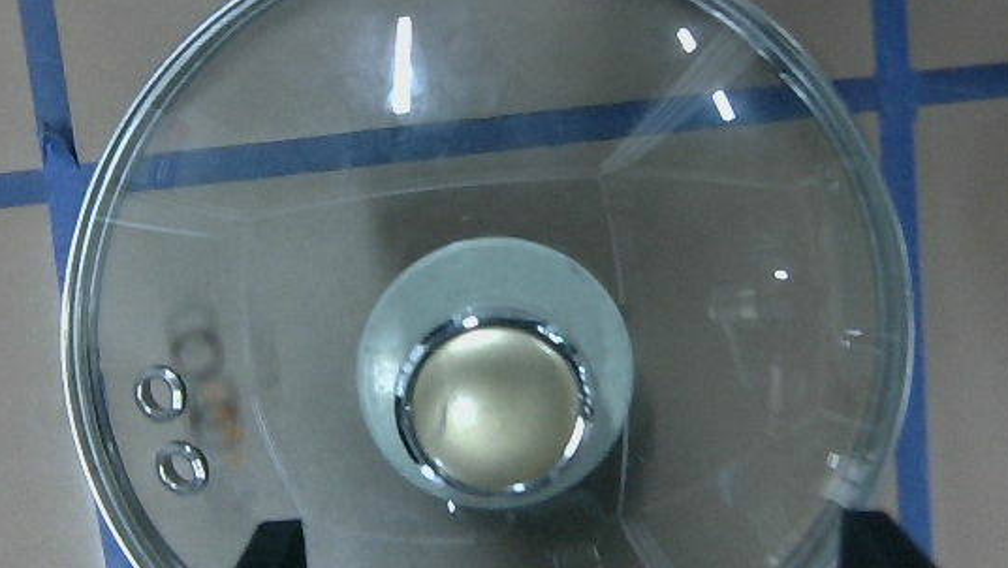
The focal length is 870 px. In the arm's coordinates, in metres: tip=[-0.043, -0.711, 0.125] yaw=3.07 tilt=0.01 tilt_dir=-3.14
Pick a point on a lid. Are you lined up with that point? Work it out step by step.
Lid: at (457, 108)
Where the gripper would land: (532, 369)
Gap right in the image: about -0.023 m
Gap up in the image: about 0.082 m
Image right, in the arm's axes = (cos(yaw), sin(yaw)) = (cos(3.07), sin(3.07)) = (-0.997, 0.072)
Image up, in the arm's axes = (-sin(yaw), cos(yaw)) = (-0.072, -0.997)
Move = gap right * image right + gap up * image up = -0.023 * (-0.997, 0.072) + 0.082 * (-0.072, -0.997) = (0.017, -0.083) m
Target = tip + move = (-0.043, -0.711) + (0.017, -0.083) = (-0.026, -0.794) m
Length of the move = sqrt(0.017^2 + (-0.083)^2) = 0.085 m
Lined up (within 0.02 m)? 0.085 >= 0.02, so no
